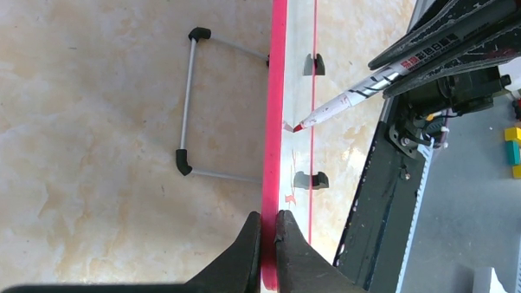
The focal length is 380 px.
[request] Along the gripper's pointing direction, would the marker at x=490, y=15 lie beyond a 0.1 m advance?
[reply] No
[request] how much do we shift the wrist sideways to center the fingers on the marker at x=490, y=15
In metres, please.
[reply] 0.096 m right
